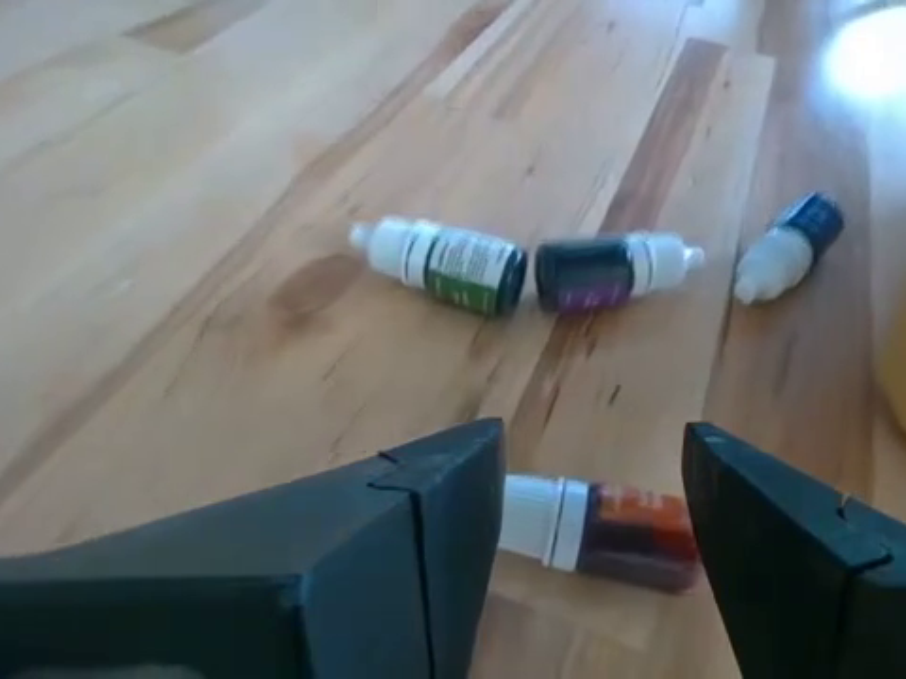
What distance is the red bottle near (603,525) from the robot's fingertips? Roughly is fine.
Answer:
2 cm
